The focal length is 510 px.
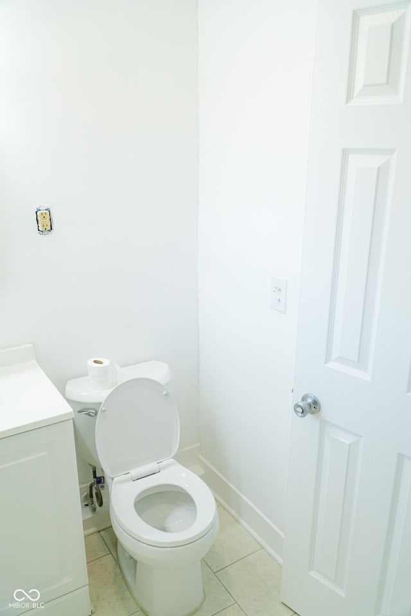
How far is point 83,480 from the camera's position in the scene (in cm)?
229

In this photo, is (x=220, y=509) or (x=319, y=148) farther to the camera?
(x=220, y=509)

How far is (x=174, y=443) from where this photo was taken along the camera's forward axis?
2.10 m

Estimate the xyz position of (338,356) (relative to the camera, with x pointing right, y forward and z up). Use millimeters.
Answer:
(396, 1516, -144)

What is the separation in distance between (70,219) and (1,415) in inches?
31.0

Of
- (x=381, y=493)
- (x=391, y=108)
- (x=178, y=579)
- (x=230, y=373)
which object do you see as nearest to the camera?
(x=391, y=108)

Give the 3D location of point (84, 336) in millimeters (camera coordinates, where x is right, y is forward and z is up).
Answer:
(-506, 2133, -119)

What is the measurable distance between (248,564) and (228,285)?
1165 millimetres

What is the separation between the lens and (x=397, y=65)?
1213 mm

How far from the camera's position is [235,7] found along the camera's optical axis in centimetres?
186

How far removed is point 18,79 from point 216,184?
83cm

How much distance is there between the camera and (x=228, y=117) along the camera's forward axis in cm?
199

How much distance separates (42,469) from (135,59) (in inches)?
60.7

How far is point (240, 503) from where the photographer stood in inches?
91.7

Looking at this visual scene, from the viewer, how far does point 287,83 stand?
168 cm

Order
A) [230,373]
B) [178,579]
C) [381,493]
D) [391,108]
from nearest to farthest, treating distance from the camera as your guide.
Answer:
1. [391,108]
2. [381,493]
3. [178,579]
4. [230,373]

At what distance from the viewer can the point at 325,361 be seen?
1554 mm

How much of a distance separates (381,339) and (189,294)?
1151 mm

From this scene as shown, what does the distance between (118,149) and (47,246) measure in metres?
0.48

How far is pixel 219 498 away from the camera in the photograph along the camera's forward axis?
8.21 ft

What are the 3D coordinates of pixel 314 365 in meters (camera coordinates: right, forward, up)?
(0.34, 1.59, -0.18)

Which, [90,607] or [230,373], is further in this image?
[230,373]

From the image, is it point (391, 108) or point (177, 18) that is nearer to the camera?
point (391, 108)
